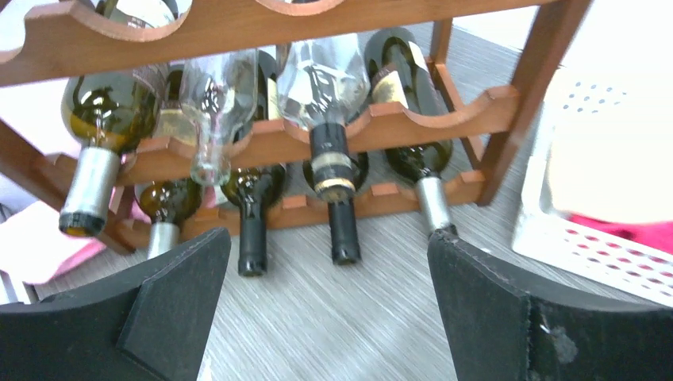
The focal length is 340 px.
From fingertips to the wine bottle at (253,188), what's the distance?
23.5 cm

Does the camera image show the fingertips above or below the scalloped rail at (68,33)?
below

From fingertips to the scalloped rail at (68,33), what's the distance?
18.7 cm

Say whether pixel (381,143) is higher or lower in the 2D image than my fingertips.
higher

